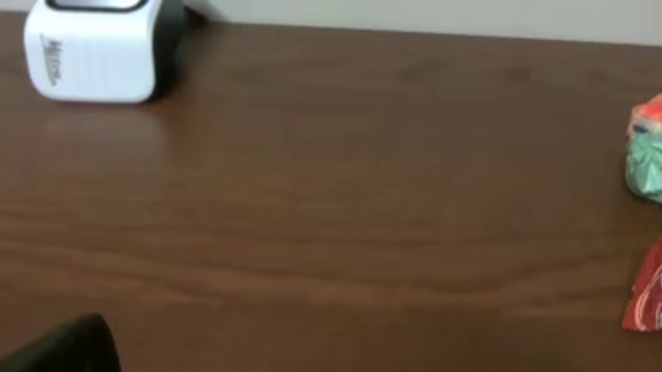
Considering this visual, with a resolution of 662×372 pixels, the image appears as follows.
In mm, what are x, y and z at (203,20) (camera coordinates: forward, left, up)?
(620, 117, 156)

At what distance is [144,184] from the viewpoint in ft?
1.365

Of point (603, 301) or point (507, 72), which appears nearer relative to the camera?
point (603, 301)

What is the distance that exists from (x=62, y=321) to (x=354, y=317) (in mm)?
136

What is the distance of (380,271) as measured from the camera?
349 millimetres

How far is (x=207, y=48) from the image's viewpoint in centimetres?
57.5

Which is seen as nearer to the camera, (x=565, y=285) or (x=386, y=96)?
(x=565, y=285)

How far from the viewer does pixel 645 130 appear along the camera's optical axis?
1.353 ft

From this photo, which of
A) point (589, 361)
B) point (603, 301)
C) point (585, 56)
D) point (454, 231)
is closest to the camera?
point (589, 361)

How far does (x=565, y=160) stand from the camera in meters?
0.429

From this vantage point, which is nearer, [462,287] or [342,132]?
[462,287]

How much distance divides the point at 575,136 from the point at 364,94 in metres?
0.165

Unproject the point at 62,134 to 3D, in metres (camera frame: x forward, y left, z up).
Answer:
(0.465, 0.178, 0.036)

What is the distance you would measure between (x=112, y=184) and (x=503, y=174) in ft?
0.804

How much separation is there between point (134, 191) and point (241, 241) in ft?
0.275

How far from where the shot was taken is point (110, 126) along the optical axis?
47.1cm

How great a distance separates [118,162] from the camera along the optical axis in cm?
43.7

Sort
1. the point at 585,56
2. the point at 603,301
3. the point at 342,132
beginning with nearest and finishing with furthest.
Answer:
the point at 603,301 < the point at 342,132 < the point at 585,56

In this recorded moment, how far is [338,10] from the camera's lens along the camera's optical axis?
23.54 inches

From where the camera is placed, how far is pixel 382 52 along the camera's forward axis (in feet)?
1.865

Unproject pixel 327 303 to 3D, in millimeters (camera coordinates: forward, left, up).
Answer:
(332, 0, -58)

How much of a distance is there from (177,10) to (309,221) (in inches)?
9.96

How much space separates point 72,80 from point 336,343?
285 millimetres
